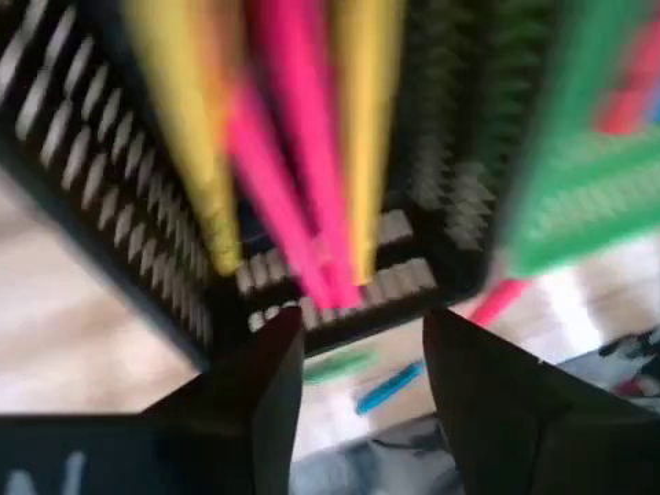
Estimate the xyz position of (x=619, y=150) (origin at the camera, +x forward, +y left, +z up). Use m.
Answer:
(0.188, -0.123, 0.041)

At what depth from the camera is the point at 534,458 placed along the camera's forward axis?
0.199ft

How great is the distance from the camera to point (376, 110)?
0.427 ft

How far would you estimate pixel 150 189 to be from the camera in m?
0.125

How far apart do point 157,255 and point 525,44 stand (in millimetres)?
106

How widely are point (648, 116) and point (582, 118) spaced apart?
2.4cm

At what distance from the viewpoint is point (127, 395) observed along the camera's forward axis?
0.873 ft

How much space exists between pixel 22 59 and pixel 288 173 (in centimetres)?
7.4

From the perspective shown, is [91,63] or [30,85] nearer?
[30,85]

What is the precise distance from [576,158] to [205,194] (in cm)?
15.3

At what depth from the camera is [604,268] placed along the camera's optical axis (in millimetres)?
353

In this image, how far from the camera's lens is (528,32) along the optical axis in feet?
0.328

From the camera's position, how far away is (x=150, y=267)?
0.117 metres

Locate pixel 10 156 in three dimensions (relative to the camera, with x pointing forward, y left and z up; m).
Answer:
(0.071, 0.052, 0.015)

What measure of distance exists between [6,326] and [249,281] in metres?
0.105

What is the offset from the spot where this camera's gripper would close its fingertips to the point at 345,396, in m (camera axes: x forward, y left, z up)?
(0.288, -0.005, -0.114)

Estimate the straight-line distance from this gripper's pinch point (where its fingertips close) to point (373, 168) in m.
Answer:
0.058

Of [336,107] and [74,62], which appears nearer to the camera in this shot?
[74,62]

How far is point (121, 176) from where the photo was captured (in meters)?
0.109

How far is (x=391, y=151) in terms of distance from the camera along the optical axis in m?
0.168

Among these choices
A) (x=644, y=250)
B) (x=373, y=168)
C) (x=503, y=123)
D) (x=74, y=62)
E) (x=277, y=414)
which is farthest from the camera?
(x=644, y=250)

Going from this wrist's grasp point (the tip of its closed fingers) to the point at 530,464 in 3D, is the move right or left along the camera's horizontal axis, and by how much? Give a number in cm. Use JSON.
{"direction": "right", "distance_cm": 1.9}

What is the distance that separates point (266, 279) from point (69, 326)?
3.74 inches

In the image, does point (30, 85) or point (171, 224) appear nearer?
point (30, 85)

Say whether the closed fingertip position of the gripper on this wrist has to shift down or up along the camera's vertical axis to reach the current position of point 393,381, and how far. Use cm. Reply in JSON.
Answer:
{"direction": "down", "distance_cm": 10.0}

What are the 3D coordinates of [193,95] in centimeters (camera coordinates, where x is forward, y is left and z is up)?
(10.1, 3.1, 3.5)

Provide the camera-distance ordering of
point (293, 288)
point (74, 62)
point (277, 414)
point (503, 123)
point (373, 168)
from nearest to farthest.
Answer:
point (277, 414) → point (74, 62) → point (503, 123) → point (373, 168) → point (293, 288)
